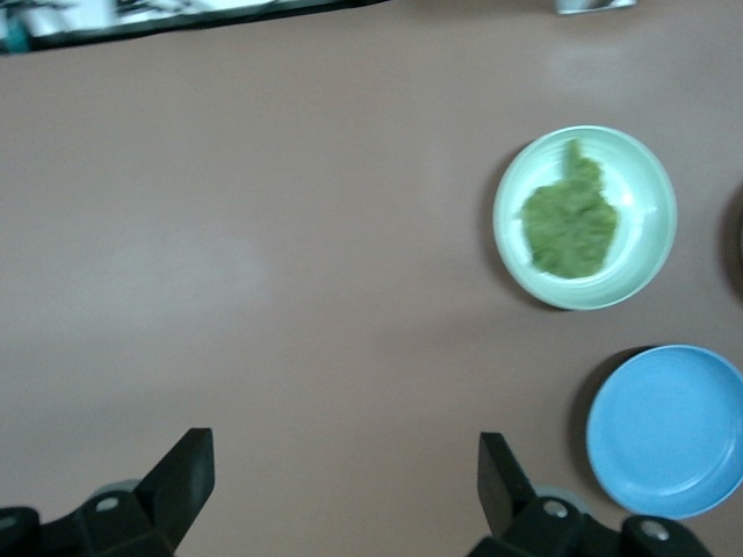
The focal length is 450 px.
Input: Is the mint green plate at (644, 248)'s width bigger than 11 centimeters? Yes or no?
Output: Yes.
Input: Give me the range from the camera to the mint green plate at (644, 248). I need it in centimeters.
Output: Around 49.8 centimeters.
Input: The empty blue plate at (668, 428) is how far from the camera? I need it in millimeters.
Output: Around 514 millimeters.
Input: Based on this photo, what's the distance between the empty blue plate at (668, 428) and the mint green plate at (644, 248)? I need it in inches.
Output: Around 8.3 inches.
